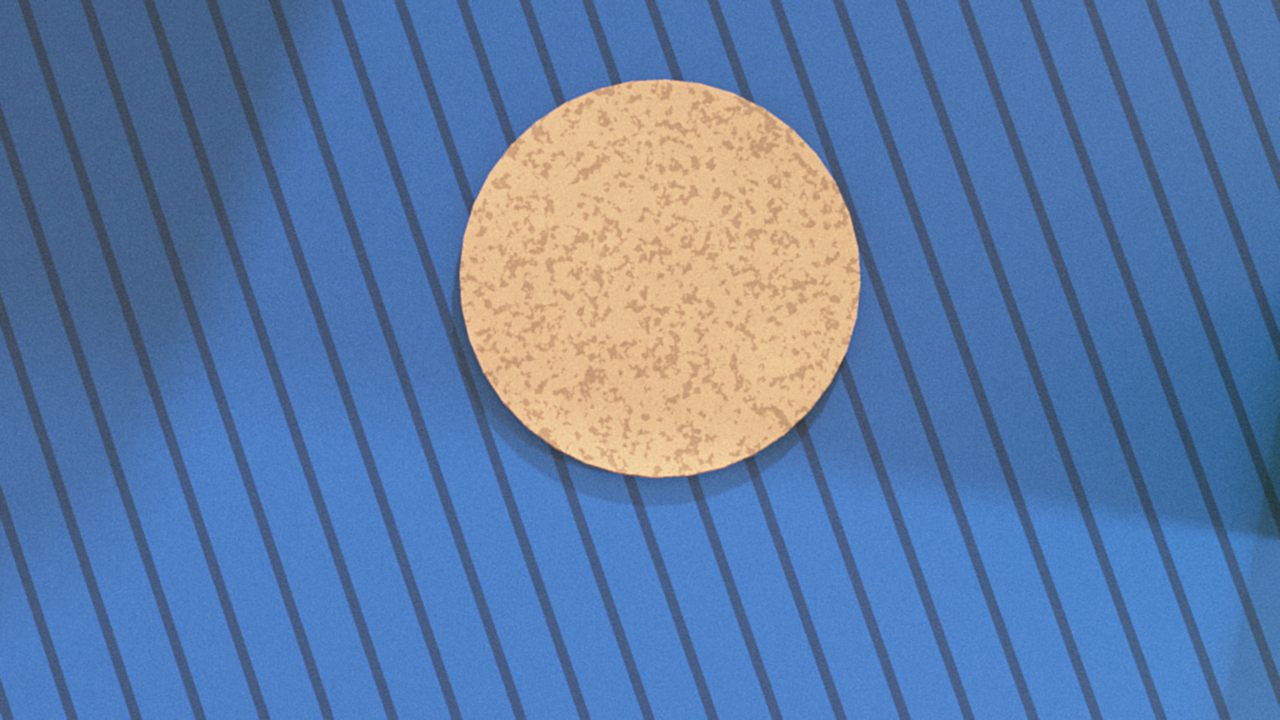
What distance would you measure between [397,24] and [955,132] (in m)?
0.126

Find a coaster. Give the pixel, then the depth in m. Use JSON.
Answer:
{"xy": [659, 278], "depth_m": 0.794}

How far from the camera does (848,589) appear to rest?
79.1 cm

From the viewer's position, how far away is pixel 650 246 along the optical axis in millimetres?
795

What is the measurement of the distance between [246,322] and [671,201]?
3.81 inches

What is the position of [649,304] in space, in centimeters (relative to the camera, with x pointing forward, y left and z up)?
(79.4, -0.2, 1.2)

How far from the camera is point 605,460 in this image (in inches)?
31.10

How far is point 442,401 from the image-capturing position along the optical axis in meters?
0.795

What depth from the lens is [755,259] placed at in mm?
795

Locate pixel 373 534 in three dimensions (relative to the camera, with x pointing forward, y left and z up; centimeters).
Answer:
(79.2, 5.8, -3.8)

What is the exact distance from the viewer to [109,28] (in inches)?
31.66

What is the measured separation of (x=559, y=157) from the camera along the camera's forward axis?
797 mm

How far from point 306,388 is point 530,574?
0.064m

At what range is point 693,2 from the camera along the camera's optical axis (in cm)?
80.5

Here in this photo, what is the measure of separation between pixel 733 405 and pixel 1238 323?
11.3 centimetres
